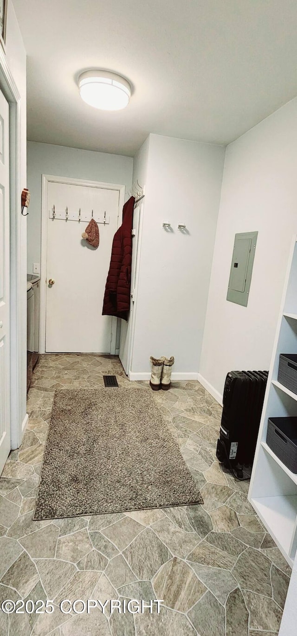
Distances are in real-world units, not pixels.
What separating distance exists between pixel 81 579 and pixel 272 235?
225 cm

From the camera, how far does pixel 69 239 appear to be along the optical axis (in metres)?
3.59

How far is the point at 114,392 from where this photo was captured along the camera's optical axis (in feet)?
9.67

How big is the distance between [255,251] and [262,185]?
0.50 metres

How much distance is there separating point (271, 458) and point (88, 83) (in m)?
2.55

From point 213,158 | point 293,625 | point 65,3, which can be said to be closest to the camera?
point 293,625

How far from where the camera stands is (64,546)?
1.38m

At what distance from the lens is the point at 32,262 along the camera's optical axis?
11.6ft

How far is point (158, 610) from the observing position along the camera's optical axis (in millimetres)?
1177

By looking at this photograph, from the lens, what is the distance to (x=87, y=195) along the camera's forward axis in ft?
11.6

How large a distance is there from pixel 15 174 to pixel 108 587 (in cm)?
203

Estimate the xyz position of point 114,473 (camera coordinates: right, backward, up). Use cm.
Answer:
(-21, -186, -96)

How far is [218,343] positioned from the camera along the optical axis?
297cm

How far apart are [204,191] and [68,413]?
2.42m

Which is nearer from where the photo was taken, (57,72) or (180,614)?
(180,614)

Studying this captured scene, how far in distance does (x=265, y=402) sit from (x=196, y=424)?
999mm

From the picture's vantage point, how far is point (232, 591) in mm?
1254

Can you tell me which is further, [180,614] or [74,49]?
[74,49]

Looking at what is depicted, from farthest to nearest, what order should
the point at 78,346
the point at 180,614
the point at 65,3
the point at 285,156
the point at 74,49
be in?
the point at 78,346, the point at 285,156, the point at 74,49, the point at 65,3, the point at 180,614

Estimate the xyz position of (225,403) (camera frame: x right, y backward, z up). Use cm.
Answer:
(49, -193, -55)

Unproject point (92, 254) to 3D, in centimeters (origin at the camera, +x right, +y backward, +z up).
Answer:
(-68, -368, 77)

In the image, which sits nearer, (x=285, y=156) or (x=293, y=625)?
(x=293, y=625)

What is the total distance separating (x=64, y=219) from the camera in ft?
11.6
